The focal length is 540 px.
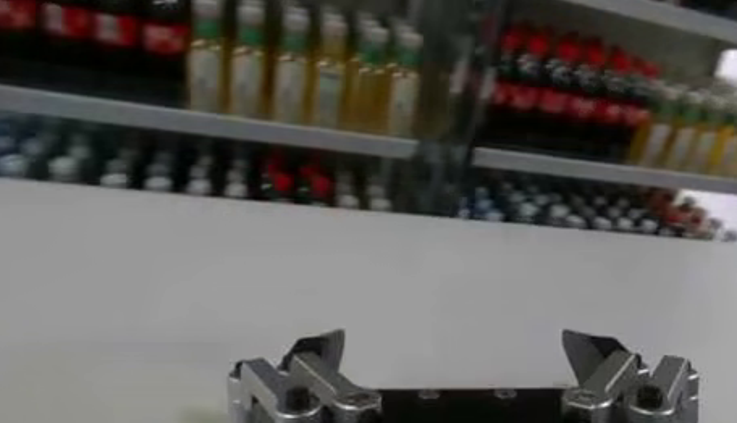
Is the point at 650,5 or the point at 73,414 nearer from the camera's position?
the point at 73,414

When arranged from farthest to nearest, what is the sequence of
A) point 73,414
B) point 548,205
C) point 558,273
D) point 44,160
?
point 548,205 > point 44,160 > point 558,273 > point 73,414

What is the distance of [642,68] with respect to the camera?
3.703ft

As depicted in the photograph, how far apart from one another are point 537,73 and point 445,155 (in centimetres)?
28.9

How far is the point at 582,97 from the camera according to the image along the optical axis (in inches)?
43.35

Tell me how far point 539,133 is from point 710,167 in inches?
19.34

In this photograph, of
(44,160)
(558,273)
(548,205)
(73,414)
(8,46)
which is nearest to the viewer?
(73,414)

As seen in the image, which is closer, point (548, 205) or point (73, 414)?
point (73, 414)

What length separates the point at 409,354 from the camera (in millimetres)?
394

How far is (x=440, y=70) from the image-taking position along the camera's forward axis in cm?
99.3

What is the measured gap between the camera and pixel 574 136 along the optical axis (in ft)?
3.762

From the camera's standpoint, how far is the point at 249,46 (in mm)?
955

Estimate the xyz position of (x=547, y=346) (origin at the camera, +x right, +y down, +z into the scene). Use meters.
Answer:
(0.148, 0.112, 0.429)

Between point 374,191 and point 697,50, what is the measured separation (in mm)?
1079

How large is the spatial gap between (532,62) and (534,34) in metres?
0.097

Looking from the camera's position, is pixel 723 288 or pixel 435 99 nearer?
pixel 723 288

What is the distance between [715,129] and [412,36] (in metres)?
0.778

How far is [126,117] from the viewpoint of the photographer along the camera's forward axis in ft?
3.079

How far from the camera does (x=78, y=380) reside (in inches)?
12.89

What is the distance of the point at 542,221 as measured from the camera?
122.6cm

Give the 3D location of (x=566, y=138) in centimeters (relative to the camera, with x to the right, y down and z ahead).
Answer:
(44.0, -16.3, 114.5)

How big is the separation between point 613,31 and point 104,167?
128.0 cm

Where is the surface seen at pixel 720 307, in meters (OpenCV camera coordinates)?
(0.380, 0.104, 0.537)
